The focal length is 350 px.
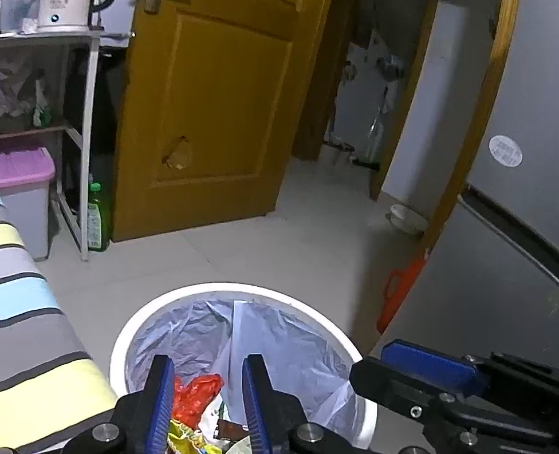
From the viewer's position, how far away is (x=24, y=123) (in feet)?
2.963

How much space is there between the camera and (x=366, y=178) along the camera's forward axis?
3.122m

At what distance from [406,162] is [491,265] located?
6.638 feet

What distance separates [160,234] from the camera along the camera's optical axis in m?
1.303

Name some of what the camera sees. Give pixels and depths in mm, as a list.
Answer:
- thin translucent bag [295, 343]: 388 mm

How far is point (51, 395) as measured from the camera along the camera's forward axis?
0.161 m

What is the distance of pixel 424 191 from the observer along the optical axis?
92.73 inches

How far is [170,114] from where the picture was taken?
1.084m

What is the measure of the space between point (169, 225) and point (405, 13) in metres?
3.026

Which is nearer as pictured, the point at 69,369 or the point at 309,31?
the point at 69,369

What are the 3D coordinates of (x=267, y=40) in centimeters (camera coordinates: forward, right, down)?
(120.4, -1.4, -70.9)

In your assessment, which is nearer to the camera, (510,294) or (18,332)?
(18,332)

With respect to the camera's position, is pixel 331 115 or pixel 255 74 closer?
pixel 255 74

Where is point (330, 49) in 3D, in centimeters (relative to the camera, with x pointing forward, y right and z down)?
(263.7, 47.7, -146.5)

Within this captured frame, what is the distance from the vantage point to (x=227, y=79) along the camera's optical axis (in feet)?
3.869

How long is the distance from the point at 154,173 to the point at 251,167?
467 millimetres

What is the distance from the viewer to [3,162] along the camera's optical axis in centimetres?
80.8

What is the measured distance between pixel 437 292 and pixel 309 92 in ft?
7.955
